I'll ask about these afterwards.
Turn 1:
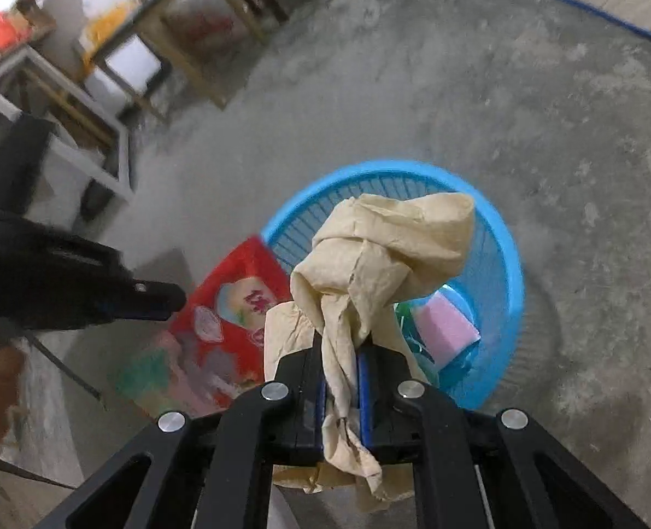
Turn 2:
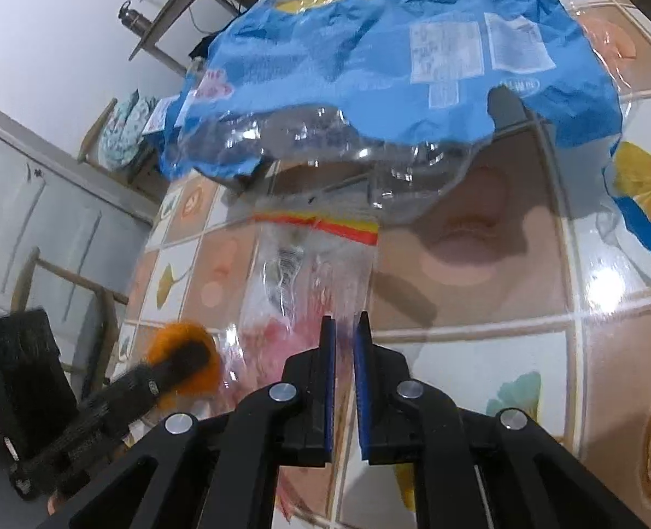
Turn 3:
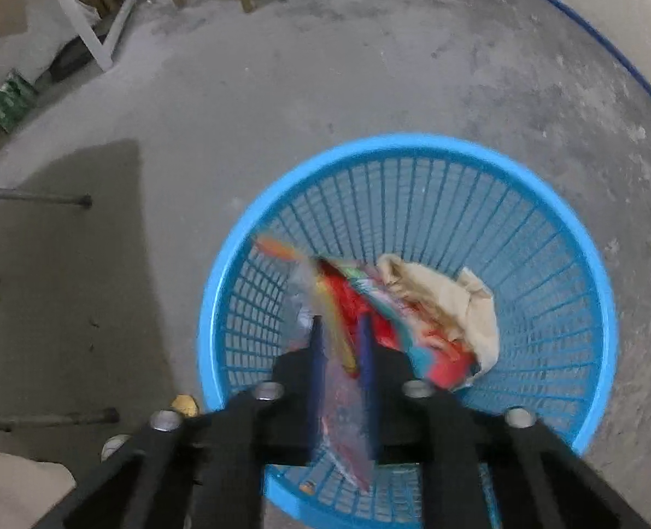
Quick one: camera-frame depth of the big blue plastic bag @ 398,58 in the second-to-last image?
roughly 11.5 cm
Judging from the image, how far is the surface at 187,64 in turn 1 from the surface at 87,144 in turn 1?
roughly 85.6 cm
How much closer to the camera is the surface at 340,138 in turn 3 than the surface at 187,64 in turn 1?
27.4 cm
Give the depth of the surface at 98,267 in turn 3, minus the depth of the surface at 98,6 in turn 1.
-72.6 cm
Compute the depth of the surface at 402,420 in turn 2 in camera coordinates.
roughly 7.5 cm
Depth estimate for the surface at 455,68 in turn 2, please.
roughly 10.1 cm
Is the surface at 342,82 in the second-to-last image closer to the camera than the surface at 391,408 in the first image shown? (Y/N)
N
